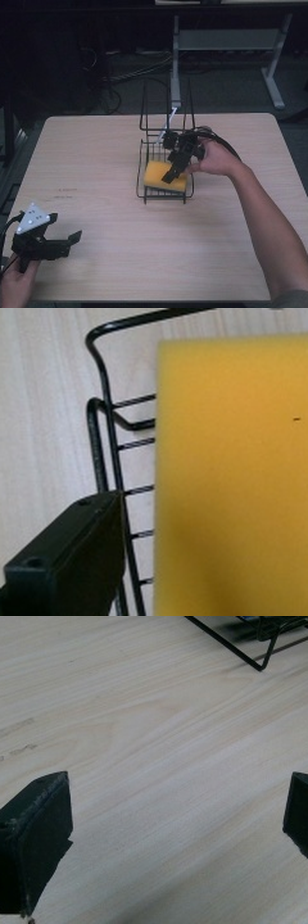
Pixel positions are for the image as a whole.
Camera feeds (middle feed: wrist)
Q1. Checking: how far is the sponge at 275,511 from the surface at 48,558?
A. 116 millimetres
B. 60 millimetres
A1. B

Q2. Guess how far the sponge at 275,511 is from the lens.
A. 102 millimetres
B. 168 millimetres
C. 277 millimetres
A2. A

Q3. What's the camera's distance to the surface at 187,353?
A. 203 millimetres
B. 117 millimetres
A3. B

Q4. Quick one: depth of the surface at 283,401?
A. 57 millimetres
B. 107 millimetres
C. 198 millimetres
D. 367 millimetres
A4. B

